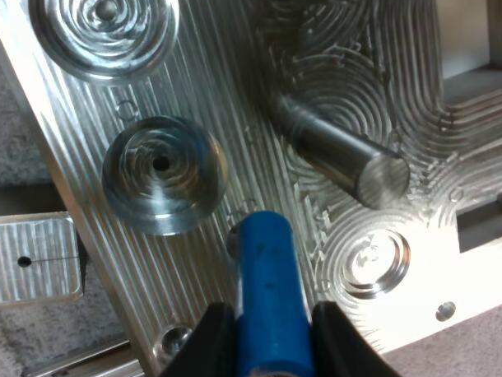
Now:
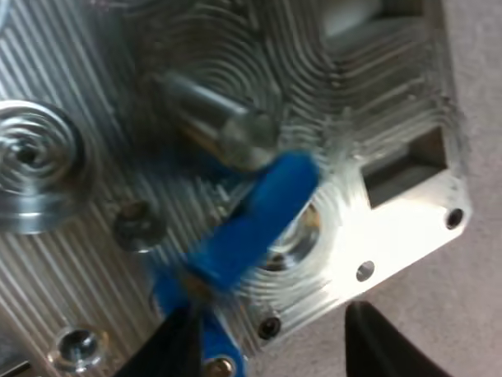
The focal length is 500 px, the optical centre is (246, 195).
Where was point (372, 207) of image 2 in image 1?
[461, 250]
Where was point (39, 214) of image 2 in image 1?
[167, 218]
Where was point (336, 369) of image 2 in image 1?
out of view
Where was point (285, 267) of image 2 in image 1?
[371, 296]
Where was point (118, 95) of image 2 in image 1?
[252, 120]
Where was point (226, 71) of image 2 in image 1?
[349, 108]
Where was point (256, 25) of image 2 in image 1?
[382, 68]
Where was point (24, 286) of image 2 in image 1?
[143, 280]
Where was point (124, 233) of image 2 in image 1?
[235, 244]
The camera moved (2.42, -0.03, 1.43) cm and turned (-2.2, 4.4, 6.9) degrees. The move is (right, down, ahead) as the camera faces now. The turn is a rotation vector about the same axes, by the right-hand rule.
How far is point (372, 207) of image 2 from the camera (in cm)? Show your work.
In image 1: (461, 250)
Lens distortion: small
With the camera's turn undone = (461, 250) rotated by (2.2, -4.4, -6.9) degrees = (420, 206)
Parallax in x = 420 - 372 = 48 px
Pixels from centre = 420 - 246 = 174 px
Depth = (focal length * move right - pixels from centre * move ahead) / parallax = (500 * 2.42 - 174 * 1.43) / 48 = (1210 - 248.82) / 48 = 961.18 / 48 = 20.0 cm
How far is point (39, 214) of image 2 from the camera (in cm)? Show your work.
In image 1: (167, 218)
Lens distortion: small
With the camera's turn undone = (167, 218) rotated by (2.2, -4.4, -6.9) degrees = (130, 211)
Parallax in x = 130 - 39 = 91 px
Pixels from centre = 130 - 246 = -116 px
Depth = (focal length * move right - pixels from centre * move ahead) / parallax = (500 * 2.42 - (-116) * 1.43) / 91 = (1210 - (-165.88)) / 91 = 1375.88 / 91 = 15.1 cm
